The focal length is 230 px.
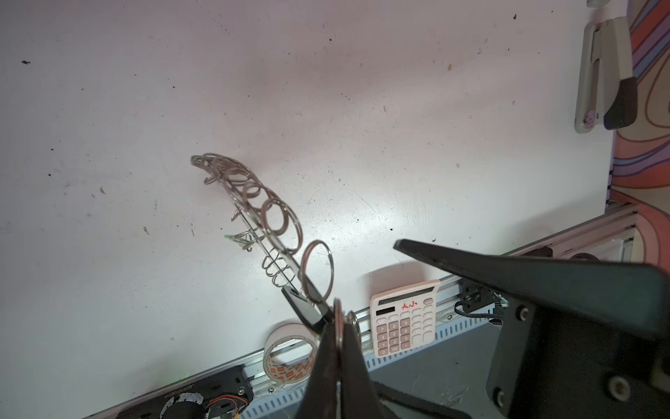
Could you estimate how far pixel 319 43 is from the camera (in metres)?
0.30

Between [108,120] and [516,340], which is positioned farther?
[108,120]

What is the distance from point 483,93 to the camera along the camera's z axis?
0.36 metres

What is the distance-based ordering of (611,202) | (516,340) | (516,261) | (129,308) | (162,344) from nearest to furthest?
(516,261)
(516,340)
(129,308)
(162,344)
(611,202)

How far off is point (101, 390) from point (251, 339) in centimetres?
22.4

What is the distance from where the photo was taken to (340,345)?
7.9 cm

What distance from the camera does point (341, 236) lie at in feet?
1.21

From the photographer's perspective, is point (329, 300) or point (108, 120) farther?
point (329, 300)

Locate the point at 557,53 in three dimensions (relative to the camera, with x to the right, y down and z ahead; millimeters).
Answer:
(343, -221, 364)

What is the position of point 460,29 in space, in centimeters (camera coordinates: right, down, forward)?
(17.2, -23.0, 32.7)

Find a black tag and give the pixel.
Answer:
(304, 308)

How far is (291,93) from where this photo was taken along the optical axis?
30.6 centimetres

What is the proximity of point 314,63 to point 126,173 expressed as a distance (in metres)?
0.27

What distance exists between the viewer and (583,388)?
0.08 metres

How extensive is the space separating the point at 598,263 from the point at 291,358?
0.43 m

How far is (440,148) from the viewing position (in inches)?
14.40

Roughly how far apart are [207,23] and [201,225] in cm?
23.2

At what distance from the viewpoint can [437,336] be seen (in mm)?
457
